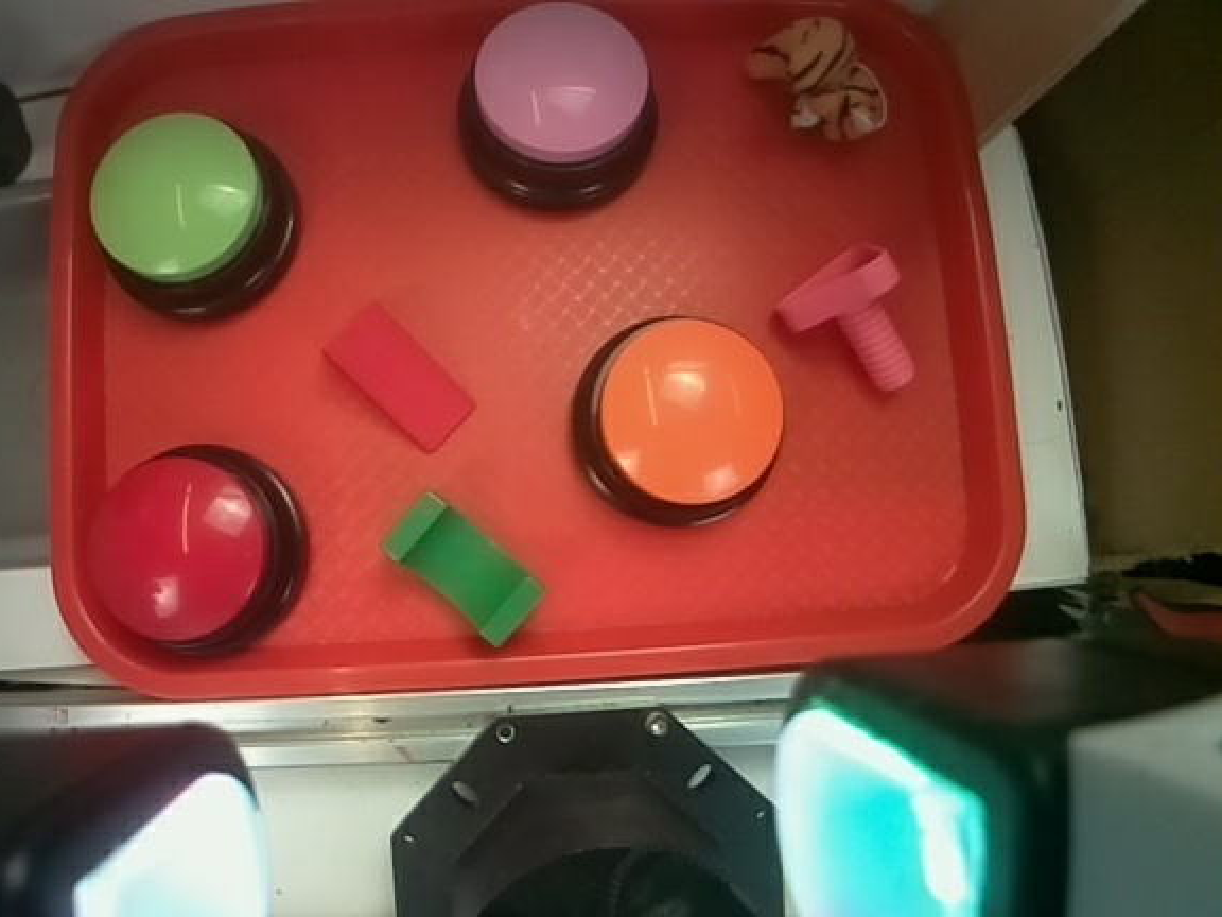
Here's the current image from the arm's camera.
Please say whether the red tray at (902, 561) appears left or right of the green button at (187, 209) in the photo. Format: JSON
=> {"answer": "right"}
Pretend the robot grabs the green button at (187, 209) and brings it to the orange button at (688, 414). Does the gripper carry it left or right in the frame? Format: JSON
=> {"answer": "right"}
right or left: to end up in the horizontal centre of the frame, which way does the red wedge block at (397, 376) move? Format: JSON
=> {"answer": "right"}
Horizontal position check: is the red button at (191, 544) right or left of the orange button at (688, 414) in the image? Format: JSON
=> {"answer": "left"}
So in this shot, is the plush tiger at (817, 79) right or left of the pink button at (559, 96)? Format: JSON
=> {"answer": "right"}
